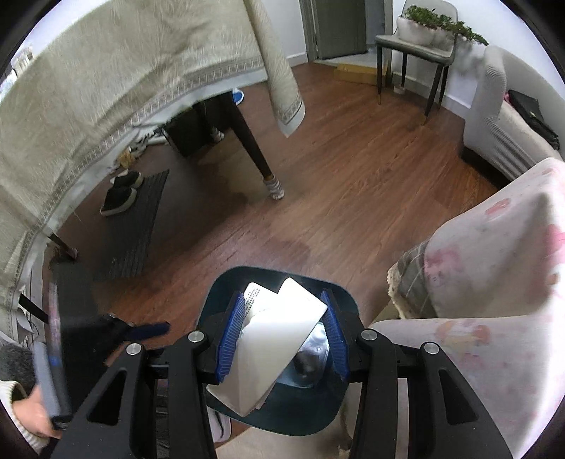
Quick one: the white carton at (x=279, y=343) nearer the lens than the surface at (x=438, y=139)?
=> yes
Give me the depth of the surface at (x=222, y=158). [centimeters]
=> The depth is 90.7 cm.
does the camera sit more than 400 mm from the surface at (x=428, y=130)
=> yes
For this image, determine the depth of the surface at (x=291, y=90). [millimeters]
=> About 362 mm.
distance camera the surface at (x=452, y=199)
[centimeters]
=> Roughly 62.6 cm from the viewpoint.
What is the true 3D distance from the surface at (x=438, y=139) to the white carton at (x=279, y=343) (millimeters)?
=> I'd say 1192 mm.
